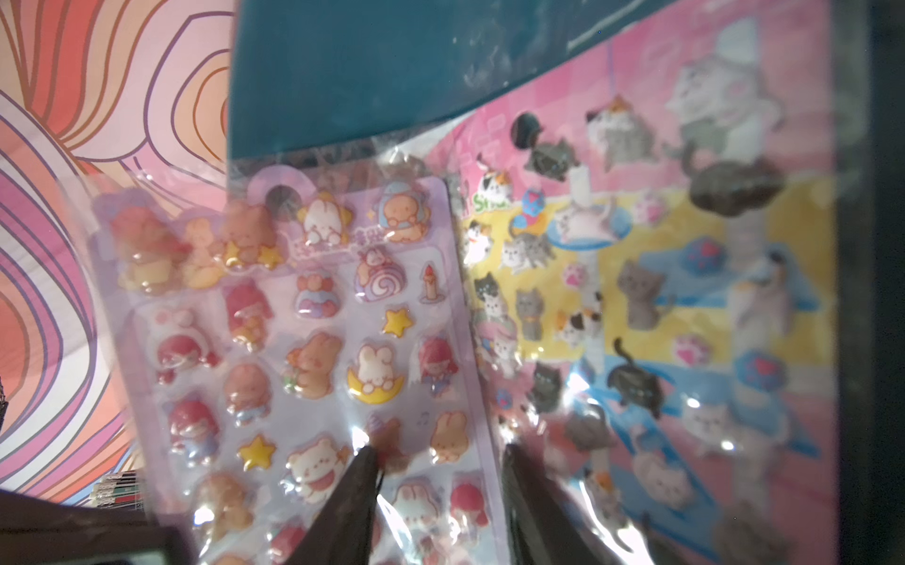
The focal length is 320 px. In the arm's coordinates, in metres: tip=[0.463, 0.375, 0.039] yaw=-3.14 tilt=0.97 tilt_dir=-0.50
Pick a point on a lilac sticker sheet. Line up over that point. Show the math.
Lilac sticker sheet: pixel (314, 303)
Going straight down, the gripper lands at: (458, 453)
Error right in the image ≈ -0.031 m
Error up in the image ≈ 0.043 m
Image right, in the arm's axes = (cos(yaw), sin(yaw)) = (cos(-3.14), sin(-3.14)) = (-1.000, -0.002)
Image up, in the arm's axes = (-sin(yaw), cos(yaw)) = (0.002, -1.000)
Move = error right × image right + error up × image up = -0.031 × (-1.000, -0.002) + 0.043 × (0.002, -1.000) = (0.031, -0.043) m
Target = tip + move = (0.463, 0.375) + (0.031, -0.043) = (0.494, 0.332) m
Distance to move = √(0.031² + (-0.043)²) = 0.053 m
Lined up already (within 0.02 m)? 0.053 ≥ 0.02, so no
